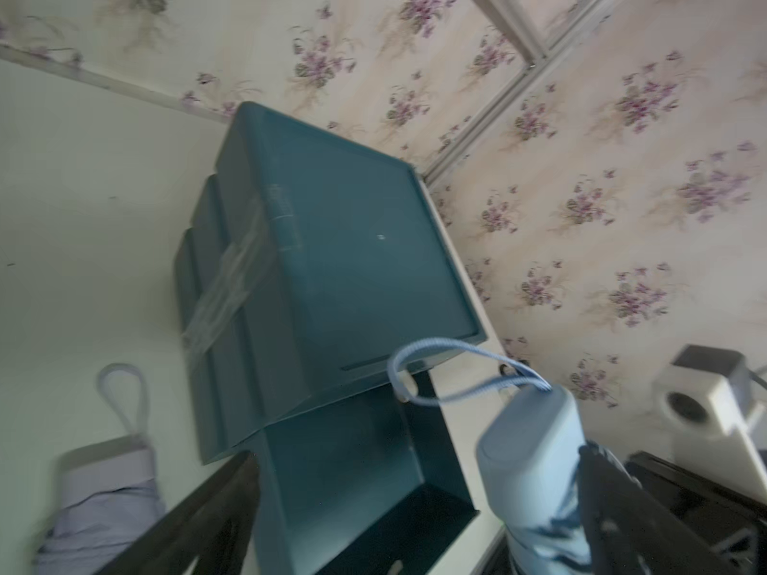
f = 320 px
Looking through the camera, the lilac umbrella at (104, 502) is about 23.4 centimeters away.
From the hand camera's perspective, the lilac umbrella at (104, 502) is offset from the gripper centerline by 15.0 centimeters down.
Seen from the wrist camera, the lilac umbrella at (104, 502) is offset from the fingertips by 23.2 centimeters to the left.
